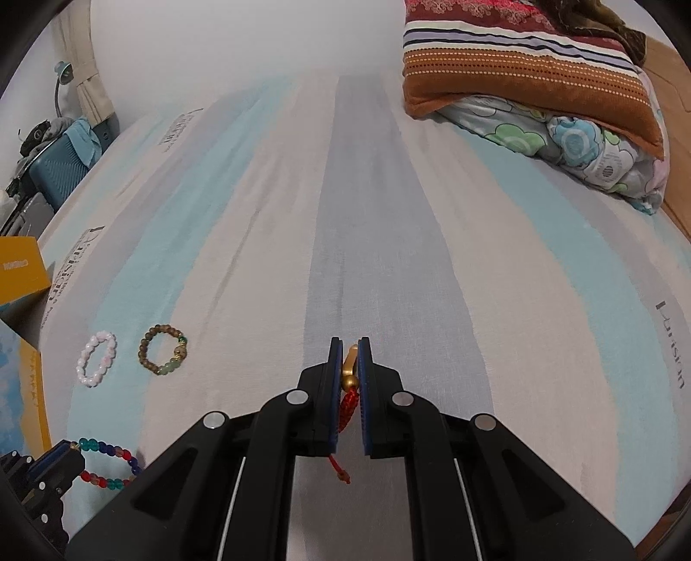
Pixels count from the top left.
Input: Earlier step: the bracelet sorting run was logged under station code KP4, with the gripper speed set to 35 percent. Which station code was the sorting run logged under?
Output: KP4
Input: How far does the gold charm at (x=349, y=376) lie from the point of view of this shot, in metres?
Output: 0.105
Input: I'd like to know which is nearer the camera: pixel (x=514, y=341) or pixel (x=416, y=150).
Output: pixel (x=514, y=341)
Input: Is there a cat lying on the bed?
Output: No, there isn't
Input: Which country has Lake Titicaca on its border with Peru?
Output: Bolivia shares Lake Titicaca with Peru.
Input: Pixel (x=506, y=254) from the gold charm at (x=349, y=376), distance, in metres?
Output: 0.254
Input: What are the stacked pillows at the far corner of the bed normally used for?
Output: Resting your head on
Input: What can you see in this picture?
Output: A striped bed sheet with beaded bracelets, a gold item with a red cord in a black gripper, pillows, a yellow and blue box, and a curtain in the background.
